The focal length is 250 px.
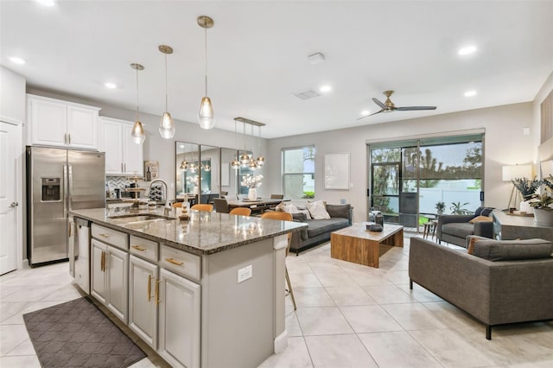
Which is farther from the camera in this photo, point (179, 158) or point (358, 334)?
point (179, 158)

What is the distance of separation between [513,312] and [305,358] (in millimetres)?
1727

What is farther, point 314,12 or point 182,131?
point 182,131

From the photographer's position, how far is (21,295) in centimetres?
283

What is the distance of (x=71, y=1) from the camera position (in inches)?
84.6

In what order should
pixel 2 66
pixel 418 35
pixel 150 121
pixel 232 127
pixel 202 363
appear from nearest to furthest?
pixel 202 363
pixel 418 35
pixel 2 66
pixel 150 121
pixel 232 127

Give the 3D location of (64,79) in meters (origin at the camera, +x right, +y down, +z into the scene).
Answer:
(-3.20, -1.57, 3.74)

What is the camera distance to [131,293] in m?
1.96

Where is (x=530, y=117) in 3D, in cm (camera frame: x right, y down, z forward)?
(492, -130, 480)

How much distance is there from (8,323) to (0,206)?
2018mm

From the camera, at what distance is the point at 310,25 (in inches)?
96.9

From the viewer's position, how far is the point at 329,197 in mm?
7449

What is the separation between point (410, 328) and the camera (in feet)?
7.20

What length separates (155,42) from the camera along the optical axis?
2.75 metres

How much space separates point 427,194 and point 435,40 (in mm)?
4250

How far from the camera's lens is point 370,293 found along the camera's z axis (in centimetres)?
289

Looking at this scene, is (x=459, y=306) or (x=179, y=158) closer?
(x=459, y=306)

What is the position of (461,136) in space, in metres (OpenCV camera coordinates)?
(4.17, -1.06, 5.57)

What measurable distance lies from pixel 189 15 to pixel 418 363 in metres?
3.44

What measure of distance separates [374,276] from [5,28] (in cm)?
506

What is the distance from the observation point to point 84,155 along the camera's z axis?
164 inches

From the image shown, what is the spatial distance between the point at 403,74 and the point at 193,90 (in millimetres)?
3283

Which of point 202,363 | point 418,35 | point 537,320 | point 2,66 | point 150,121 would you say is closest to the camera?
point 202,363
